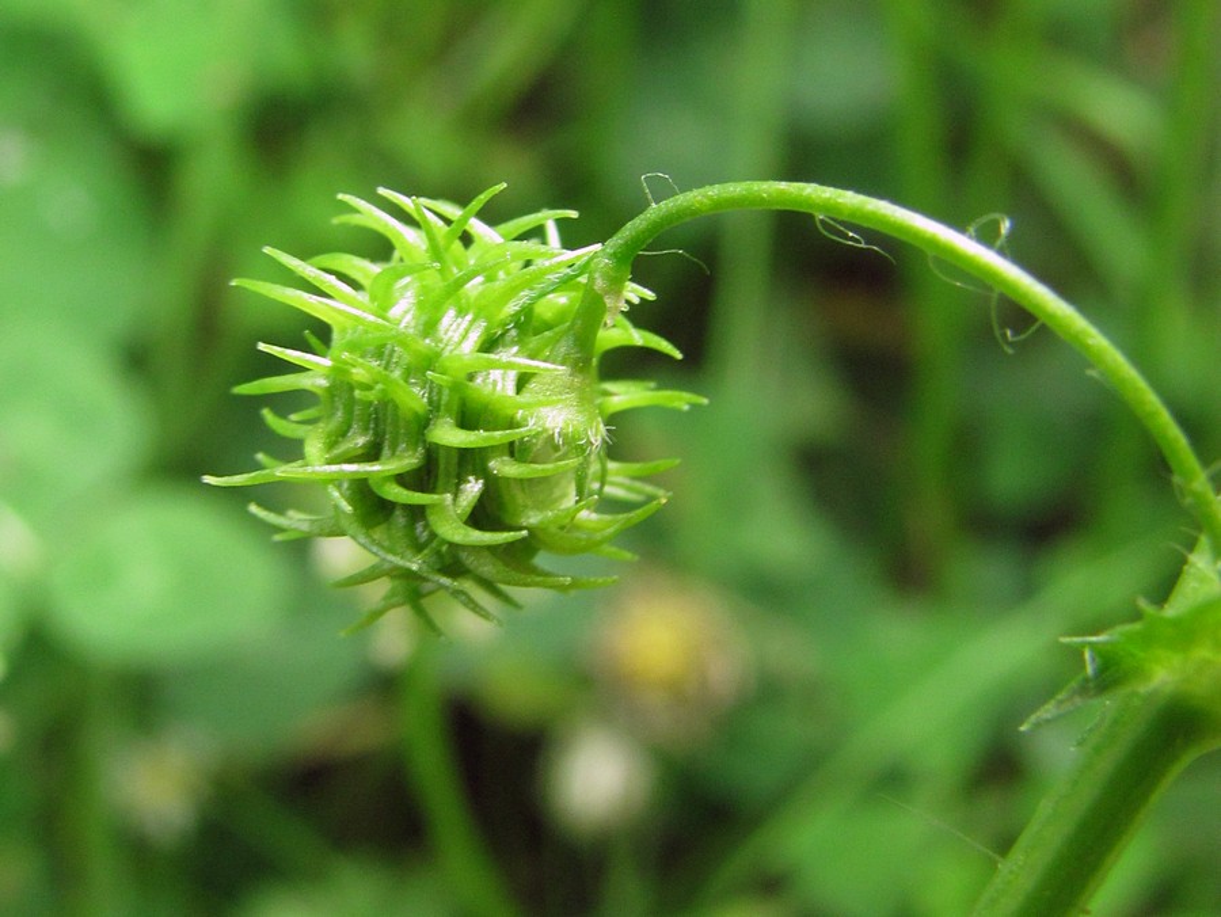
farther from viewpoint the round leaf at (167, 583) vs the green seed pod at (457, 406) = the round leaf
grip width for the round leaf at (167, 583) = 1.3 cm
estimated 3D distance, the round leaf at (167, 583) to the green seed pod at (457, 406) = 5.6 cm
the green seed pod at (457, 406) span across = 1.3 cm
